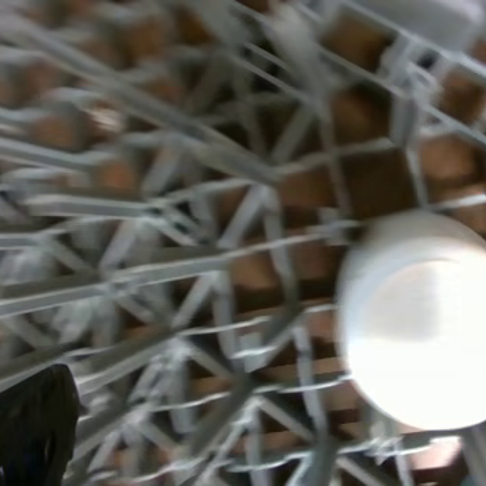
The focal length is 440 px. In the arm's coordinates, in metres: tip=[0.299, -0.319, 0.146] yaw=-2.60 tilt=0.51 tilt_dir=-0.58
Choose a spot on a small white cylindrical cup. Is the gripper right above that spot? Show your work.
Small white cylindrical cup: at (436, 321)
Spot straight below the gripper: (346, 314)
Error right in the picture ≈ 0.037 m
Error up in the picture ≈ 0.011 m
Picture right, in the arm's axes = (cos(yaw), sin(yaw)) = (cos(-2.60), sin(-2.60)) = (-0.857, -0.516)
Picture up, in the arm's axes = (-sin(yaw), cos(yaw)) = (0.516, -0.857)
Move = error right × picture right + error up × picture up = 0.037 × (-0.857, -0.516) + 0.011 × (0.516, -0.857) = (-0.026, -0.029) m
Goal = tip + move = (0.299, -0.319) + (-0.026, -0.029) = (0.273, -0.348) m
Length of the move = √((-0.026)² + (-0.029)²) = 0.039 m
Lined up (within 0.02 m)? 0.039 ≥ 0.02, so no
